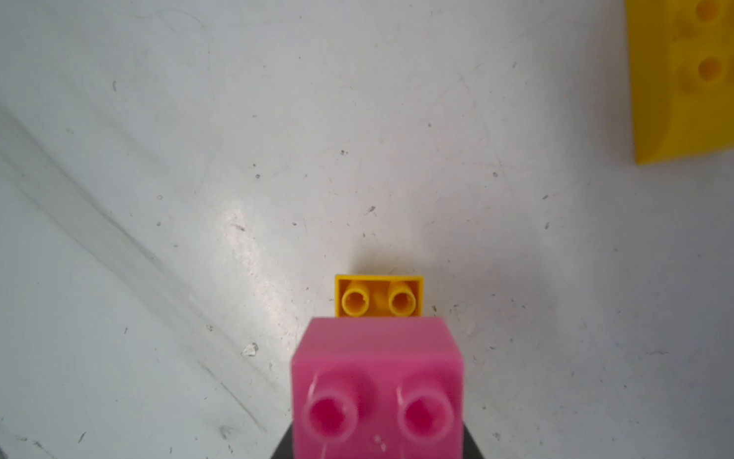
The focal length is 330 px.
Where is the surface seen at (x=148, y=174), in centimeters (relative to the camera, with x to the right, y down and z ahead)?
(-9.0, -2.1, 14.1)

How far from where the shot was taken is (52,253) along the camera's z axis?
0.486 feet

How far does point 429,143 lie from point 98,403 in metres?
0.182

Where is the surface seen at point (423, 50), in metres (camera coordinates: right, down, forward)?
(0.021, -0.063, 0.127)

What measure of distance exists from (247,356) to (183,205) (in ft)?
0.215

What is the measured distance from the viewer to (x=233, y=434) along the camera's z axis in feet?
0.485

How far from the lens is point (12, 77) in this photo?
143 mm

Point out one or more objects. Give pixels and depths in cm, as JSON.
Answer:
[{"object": "pink square brick", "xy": [378, 406], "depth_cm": 6.2}, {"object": "loose yellow oblong brick", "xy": [706, 57], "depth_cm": 10.3}]

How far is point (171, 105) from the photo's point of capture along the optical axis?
0.452 feet

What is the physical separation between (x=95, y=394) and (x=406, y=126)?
177 millimetres

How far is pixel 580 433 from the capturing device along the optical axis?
0.134 m

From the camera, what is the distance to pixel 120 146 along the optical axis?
0.463 ft

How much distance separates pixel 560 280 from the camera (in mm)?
130

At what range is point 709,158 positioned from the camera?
12.2 cm

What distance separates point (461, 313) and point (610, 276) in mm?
60

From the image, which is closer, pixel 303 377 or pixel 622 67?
pixel 303 377

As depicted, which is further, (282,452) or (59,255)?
(59,255)

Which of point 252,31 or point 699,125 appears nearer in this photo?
point 699,125
